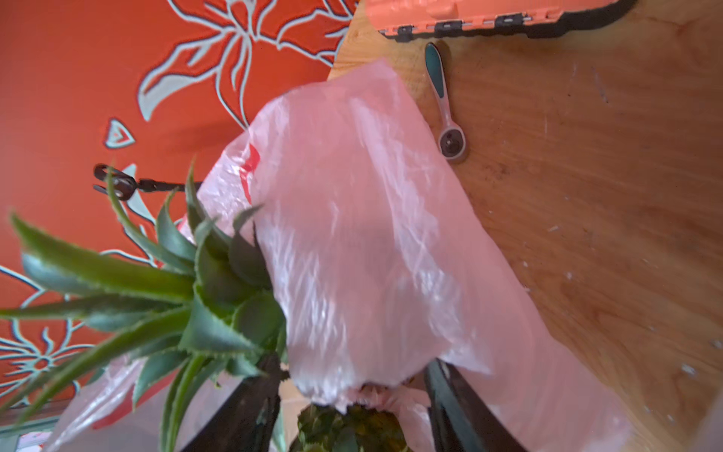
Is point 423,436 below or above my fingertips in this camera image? below
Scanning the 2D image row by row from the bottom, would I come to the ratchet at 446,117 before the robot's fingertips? no
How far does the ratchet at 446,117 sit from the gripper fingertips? roughly 0.250 meters
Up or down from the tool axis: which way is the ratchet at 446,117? up
